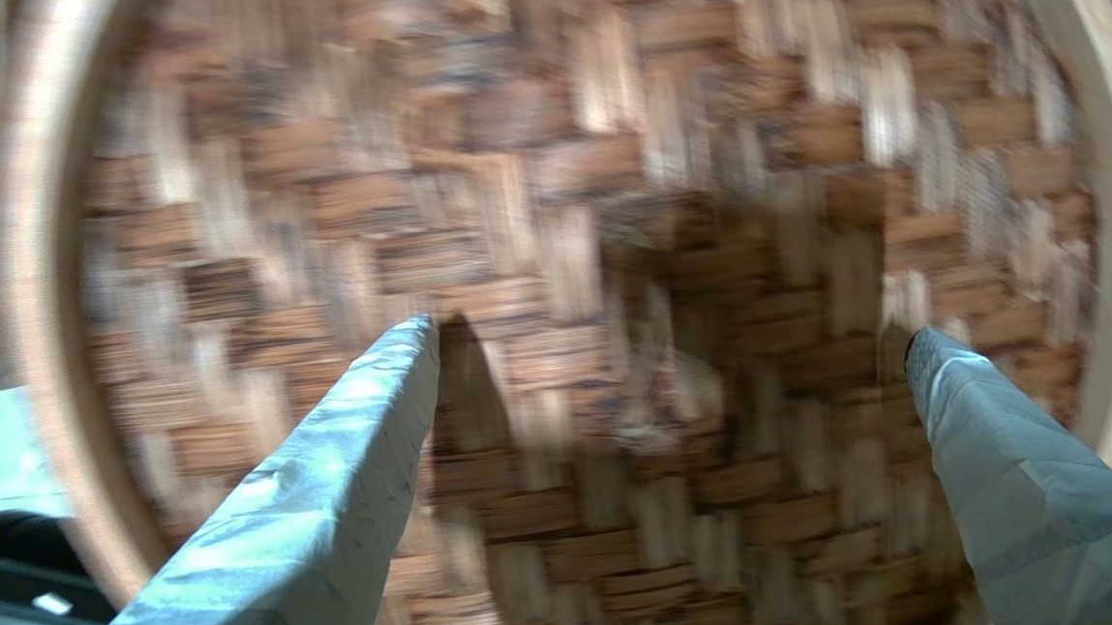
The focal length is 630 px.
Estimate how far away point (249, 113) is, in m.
0.135
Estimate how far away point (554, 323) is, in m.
0.142
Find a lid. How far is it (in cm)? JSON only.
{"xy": [599, 187], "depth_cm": 13.7}
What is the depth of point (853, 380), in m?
0.149
